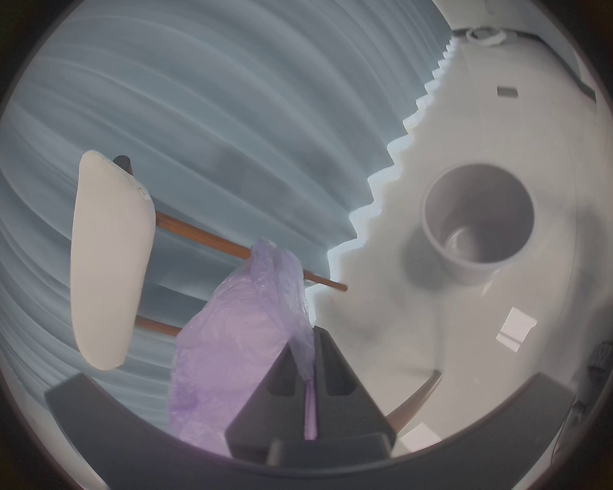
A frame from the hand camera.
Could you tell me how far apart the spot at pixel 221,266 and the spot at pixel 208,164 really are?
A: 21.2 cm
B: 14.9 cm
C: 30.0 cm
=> C
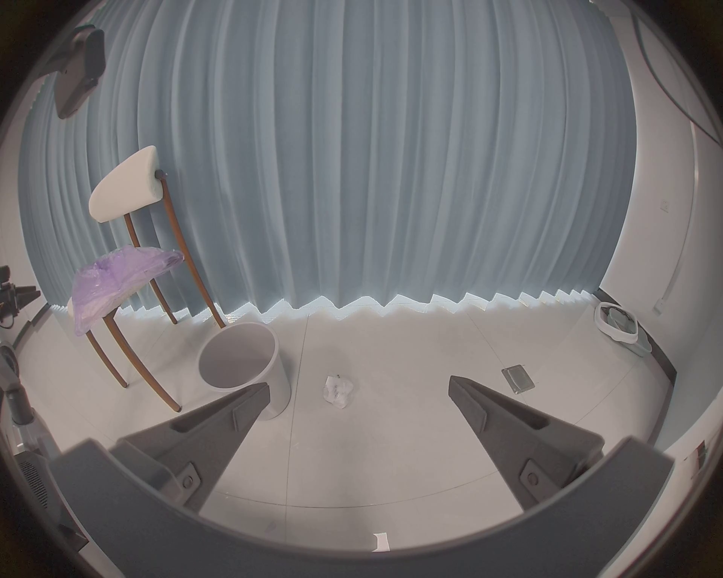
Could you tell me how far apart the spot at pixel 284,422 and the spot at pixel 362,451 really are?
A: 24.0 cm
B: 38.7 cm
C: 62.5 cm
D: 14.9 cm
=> A
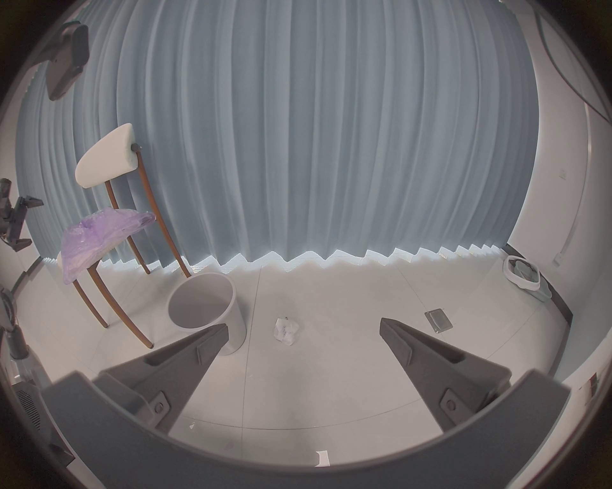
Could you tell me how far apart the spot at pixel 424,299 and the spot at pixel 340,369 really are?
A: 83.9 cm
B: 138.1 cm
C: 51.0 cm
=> C
